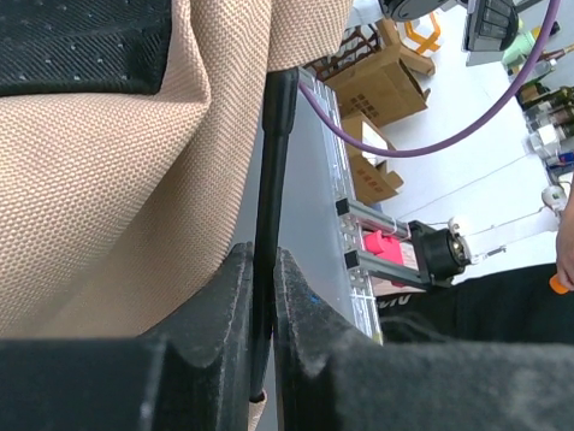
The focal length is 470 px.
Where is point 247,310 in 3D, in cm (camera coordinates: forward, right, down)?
(11.2, -0.9, 2.2)

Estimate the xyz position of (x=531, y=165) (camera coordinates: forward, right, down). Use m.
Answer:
(2.126, 1.086, -0.223)

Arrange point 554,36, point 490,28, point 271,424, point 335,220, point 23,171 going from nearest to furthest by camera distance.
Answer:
point 23,171
point 271,424
point 490,28
point 335,220
point 554,36

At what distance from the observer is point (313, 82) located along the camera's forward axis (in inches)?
40.78

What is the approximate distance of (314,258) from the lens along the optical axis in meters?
0.81

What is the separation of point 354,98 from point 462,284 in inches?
57.49

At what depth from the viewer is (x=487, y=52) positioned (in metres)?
0.81

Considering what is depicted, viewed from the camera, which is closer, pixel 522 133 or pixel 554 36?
pixel 522 133

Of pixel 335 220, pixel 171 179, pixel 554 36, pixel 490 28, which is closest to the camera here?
pixel 171 179

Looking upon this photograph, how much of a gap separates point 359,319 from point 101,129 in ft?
2.65

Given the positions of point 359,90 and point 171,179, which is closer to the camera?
point 171,179

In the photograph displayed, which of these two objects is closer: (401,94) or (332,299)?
(332,299)

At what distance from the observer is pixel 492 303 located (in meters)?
1.05

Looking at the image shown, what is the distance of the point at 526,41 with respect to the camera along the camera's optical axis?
2362mm

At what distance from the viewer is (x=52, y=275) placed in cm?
9.0

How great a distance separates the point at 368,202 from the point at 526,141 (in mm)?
757

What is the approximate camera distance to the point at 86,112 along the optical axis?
90 mm

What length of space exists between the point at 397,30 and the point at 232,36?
101.22 inches

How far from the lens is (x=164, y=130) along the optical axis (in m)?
0.10

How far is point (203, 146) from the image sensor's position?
0.340ft

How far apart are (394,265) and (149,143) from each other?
92.6 cm

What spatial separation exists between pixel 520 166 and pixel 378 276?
1.52 meters

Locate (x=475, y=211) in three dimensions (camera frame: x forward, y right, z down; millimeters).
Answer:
(2190, 863, -21)
